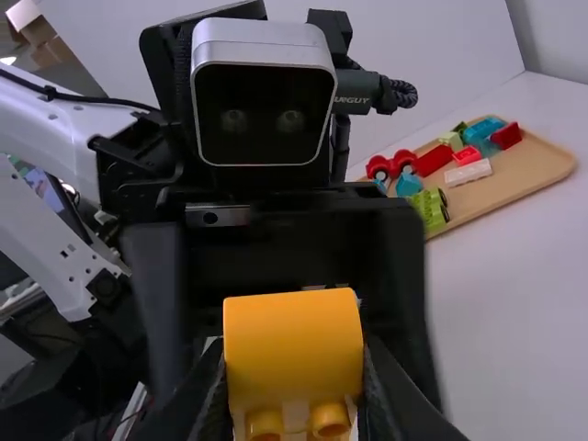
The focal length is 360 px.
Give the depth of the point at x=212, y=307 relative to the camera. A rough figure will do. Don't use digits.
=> One hundred fifty-seven millimetres
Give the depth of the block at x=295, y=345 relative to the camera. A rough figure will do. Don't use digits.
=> Seventy-nine millimetres
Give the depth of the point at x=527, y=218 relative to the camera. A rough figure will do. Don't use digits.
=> Four hundred twenty-five millimetres
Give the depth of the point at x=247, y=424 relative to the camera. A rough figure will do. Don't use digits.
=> Eighty-two millimetres
